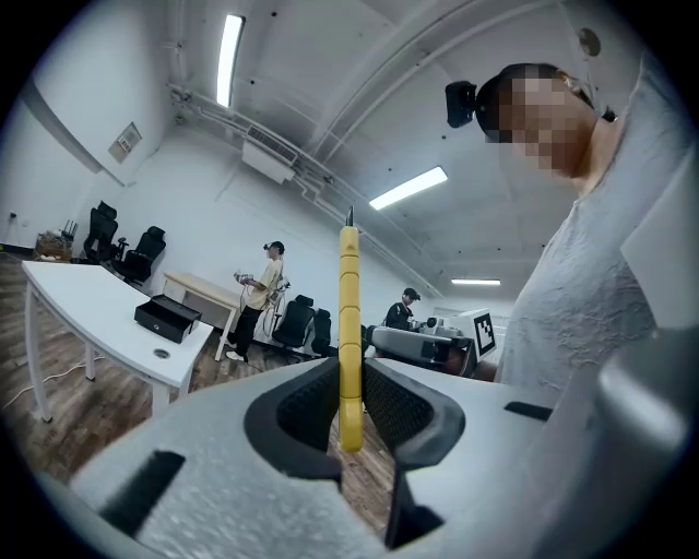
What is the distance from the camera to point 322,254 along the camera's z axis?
332.2cm

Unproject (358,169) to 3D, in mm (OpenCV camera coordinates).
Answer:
(160, -1982, 2732)

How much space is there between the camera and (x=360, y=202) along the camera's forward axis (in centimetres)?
324.1

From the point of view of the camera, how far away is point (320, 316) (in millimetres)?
3191

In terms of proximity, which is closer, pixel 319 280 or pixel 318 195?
pixel 318 195

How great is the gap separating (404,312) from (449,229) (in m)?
2.689

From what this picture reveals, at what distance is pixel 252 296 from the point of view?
6.885 feet

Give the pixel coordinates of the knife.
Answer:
(347, 318)

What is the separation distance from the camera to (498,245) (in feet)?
10.019

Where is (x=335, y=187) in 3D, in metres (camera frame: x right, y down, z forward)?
(-0.264, -1.671, 2.839)

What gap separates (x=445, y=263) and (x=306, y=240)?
14.083 feet

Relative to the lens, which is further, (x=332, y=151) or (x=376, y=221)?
(x=376, y=221)

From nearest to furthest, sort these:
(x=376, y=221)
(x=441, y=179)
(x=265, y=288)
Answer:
(x=441, y=179) < (x=265, y=288) < (x=376, y=221)

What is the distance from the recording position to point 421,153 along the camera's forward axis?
2.020 m

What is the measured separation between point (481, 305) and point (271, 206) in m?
5.723

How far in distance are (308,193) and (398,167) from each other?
165.6cm

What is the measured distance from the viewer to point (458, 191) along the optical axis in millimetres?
2387

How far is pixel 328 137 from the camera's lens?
7.021 ft
